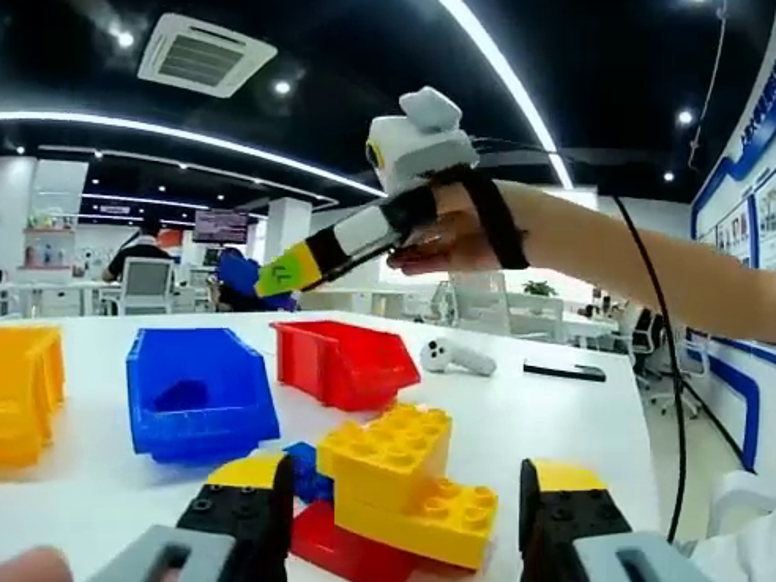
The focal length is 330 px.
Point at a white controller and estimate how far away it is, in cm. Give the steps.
Pixel: (440, 352)
Edge pixels: (420, 353), (491, 359)
Span in pixels = √((491 − 420)² + (359 − 353)²) = 71 px
Real span ≈ 12.1 cm
Distance from the camera = focal length × real span / span in pixels = 330 × 12.1 / 71 = 56.2 cm
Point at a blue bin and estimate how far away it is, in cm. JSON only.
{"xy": [199, 391], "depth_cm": 30.7}
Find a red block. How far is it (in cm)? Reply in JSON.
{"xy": [366, 563], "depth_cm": 12.1}
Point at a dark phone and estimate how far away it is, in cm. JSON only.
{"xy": [581, 371], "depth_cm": 55.6}
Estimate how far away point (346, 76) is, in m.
2.417
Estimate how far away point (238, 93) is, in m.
2.502
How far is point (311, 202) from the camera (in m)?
5.843
